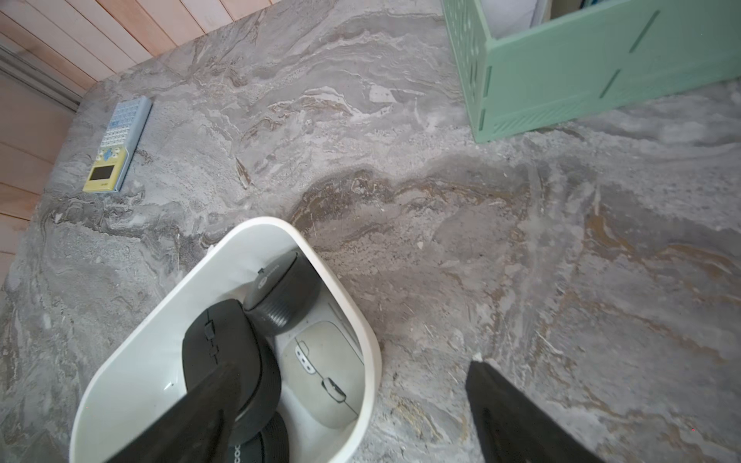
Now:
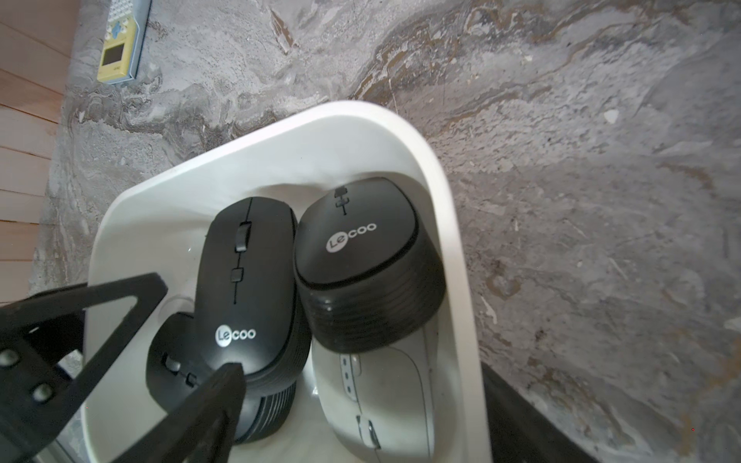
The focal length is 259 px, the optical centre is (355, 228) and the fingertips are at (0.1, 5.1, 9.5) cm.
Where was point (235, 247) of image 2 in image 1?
[206, 337]
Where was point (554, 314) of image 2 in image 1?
[401, 361]
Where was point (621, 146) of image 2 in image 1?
[425, 261]
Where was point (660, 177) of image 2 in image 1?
[441, 278]
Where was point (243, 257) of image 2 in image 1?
[214, 340]
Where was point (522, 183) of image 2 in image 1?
[382, 281]
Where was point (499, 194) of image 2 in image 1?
[371, 288]
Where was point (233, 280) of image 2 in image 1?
[212, 354]
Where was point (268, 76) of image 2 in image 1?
[231, 202]
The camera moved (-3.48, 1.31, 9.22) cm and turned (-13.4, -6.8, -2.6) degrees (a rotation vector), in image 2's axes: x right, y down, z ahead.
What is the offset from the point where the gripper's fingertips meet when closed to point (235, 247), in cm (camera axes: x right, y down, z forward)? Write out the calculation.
Match in image 1: (206, 337)
Lens distortion: small, but non-square pixels can throw off triangulation
Depth: about 13.2 cm
Right of the camera = (x - centre x) * depth / focal length = (235 - 355) * 13.2 / 259 = -6.1 cm
Down from the camera = (y - centre y) * depth / focal length = (247 - 228) * 13.2 / 259 = 1.0 cm
From the fingertips = (right, down, depth) - fingertips = (-6.1, 1.0, 13.2) - (0.1, 5.1, 9.5) = (-6.2, -4.1, 3.7) cm
If I closed now, would that point be between the fingertips? no
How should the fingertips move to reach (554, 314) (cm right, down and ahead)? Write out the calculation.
Match in image 1: (401, 361)
Lens distortion: small
With the camera's turn undone = (401, 361) rotated by (13.4, 6.8, 2.6) degrees = (424, 296)
Shift in x = 424 - 554 = -130 px
Pixels from centre = 424 - 355 = 69 px
Depth = (focal length * move right - pixels from centre * move ahead) / shift = (259 * (-3.48) - 69 * 9.22) / (-130) = (-901.32 - 636.18) / (-130) = -1537.5 / (-130) = 11.8 cm
Right of the camera: about 9.1 cm
Down from the camera: about 3.7 cm
From the fingertips = (right, down, depth) - fingertips = (9.1, 3.7, 11.8) - (0.1, 5.1, 9.5) = (9.0, -1.4, 2.3) cm
If I closed now, would that point be between the fingertips? no
